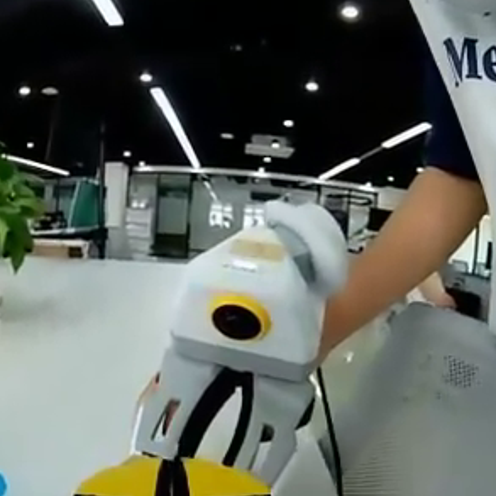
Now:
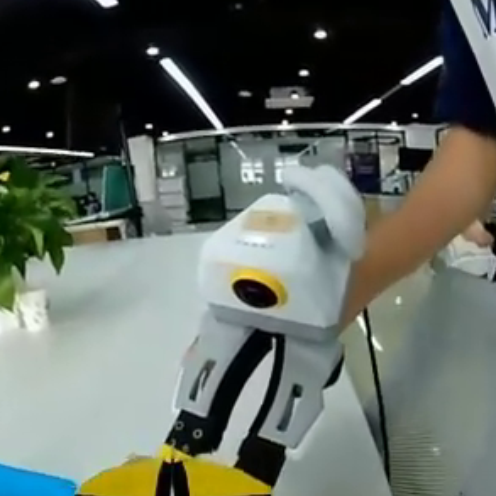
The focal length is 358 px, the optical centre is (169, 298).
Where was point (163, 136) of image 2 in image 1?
[139, 166]
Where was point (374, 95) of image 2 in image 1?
[354, 154]
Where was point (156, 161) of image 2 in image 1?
[128, 190]
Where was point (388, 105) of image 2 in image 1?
[365, 166]
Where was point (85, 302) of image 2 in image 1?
[38, 308]
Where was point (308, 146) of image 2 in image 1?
[280, 196]
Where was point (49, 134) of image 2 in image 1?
[30, 144]
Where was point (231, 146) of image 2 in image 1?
[204, 186]
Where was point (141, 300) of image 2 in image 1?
[94, 314]
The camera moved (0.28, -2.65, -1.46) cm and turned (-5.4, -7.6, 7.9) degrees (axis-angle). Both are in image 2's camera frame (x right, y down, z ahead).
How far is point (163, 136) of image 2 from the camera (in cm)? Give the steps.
Same point in image 1: (139, 166)
Lens distortion: too large to triangulate
Estimated depth ≈ 518.3 cm
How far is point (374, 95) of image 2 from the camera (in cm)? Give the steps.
Same point in image 1: (354, 154)
Lens distortion: too large to triangulate
Estimated depth ≈ 423.1 cm
